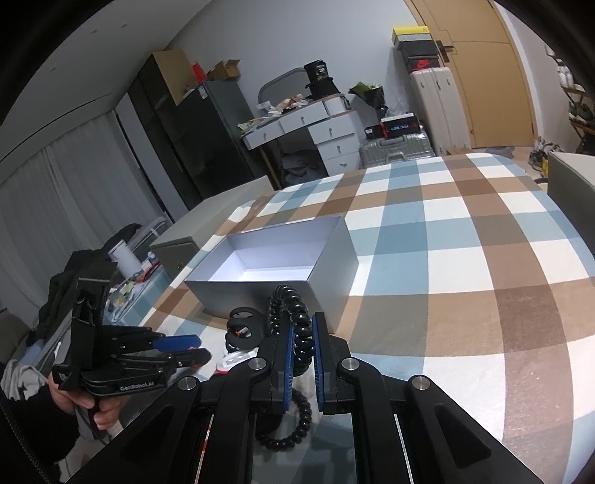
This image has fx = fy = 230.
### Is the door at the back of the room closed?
Yes, the door at the back is shut.

### Give me the range from the camera to the point at (391, 167). No need to be exact.
Around 48 centimetres.

### How far off is the point at (169, 108) from the box near (335, 260)? No need to be exact.
About 272 centimetres.

### Assess if the point at (453, 232) is at a larger distance from the camera than the point at (183, 220). (Y/N)
N

### How far is the box near (335, 260) from where the picture was taken? No need to be exact.
Depth: 20 centimetres.

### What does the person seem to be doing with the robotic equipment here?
Using hand-held grippers to handle tabletop items

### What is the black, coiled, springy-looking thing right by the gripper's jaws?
A coiled black cord

